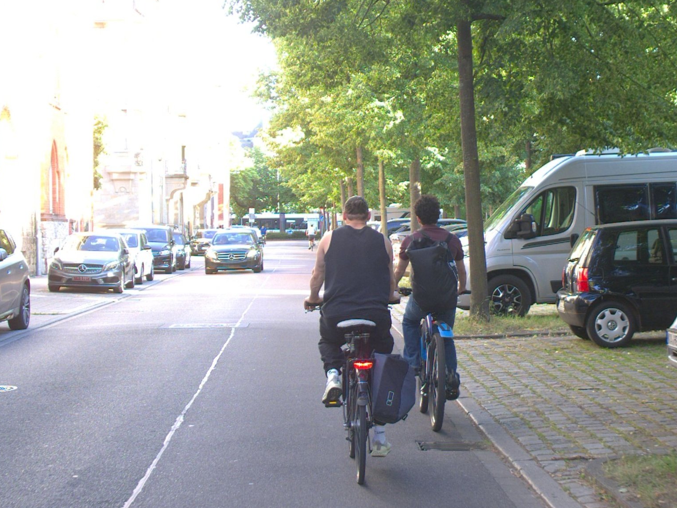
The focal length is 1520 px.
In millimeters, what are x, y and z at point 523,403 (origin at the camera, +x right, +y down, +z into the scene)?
(1574, 1265, 12908)

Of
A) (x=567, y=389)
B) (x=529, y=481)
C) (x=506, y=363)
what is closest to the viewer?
(x=529, y=481)

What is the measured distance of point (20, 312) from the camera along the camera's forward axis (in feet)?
71.8

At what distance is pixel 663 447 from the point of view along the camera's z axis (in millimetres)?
10300

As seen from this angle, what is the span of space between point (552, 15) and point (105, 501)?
42.6 ft

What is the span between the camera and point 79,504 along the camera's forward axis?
840 cm

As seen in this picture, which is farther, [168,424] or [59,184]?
[59,184]

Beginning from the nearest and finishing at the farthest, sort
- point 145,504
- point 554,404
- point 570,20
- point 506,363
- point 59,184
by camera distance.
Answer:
point 145,504 < point 554,404 < point 506,363 < point 570,20 < point 59,184

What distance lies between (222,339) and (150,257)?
2204 centimetres

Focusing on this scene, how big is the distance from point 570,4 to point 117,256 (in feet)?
63.7

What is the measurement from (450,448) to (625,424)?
1.43 m

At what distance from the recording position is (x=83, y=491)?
8907 mm

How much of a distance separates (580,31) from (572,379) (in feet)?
22.8

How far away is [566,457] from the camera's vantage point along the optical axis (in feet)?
33.2

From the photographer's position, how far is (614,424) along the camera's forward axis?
11.4m

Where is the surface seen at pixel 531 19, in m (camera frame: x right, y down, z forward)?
(2.43, -2.92, 19.04)

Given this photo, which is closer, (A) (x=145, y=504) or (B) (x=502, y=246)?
(A) (x=145, y=504)

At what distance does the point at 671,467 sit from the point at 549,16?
39.5ft

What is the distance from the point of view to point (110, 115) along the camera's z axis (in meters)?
65.3

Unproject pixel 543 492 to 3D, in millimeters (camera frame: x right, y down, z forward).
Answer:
(1212, 1395, 8940)

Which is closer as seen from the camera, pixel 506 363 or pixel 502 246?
pixel 506 363

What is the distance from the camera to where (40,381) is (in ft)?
50.0

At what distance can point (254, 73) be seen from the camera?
5692cm
